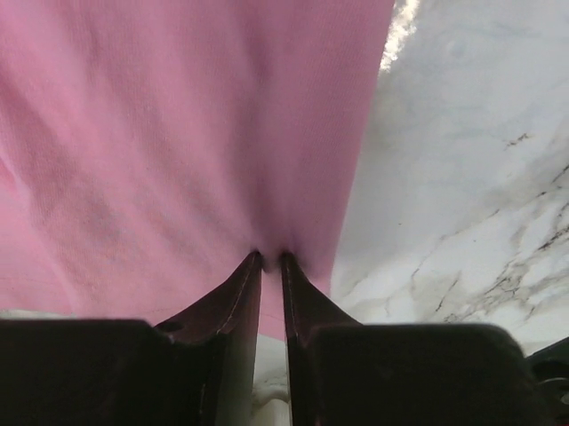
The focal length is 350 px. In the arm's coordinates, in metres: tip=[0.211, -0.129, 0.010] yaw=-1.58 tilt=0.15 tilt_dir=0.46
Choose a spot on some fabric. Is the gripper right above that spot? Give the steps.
Fabric: at (180, 135)
Where the gripper would land: (271, 260)
Gap right in the picture: about -0.027 m
Gap up in the picture: about 0.059 m
Picture right, in the arm's axes = (cos(yaw), sin(yaw)) = (cos(-1.58), sin(-1.58)) = (-0.009, -1.000)
Picture up, in the arm's axes = (-sin(yaw), cos(yaw)) = (1.000, -0.009)
Move = gap right * picture right + gap up * picture up = -0.027 * (-0.009, -1.000) + 0.059 * (1.000, -0.009) = (0.059, 0.026) m
Target = tip + move = (0.211, -0.129) + (0.059, 0.026) = (0.270, -0.103) m
Length of the move = sqrt(0.059^2 + 0.026^2) = 0.064 m
Lined up (within 0.02 m)? 0.064 >= 0.02, so no
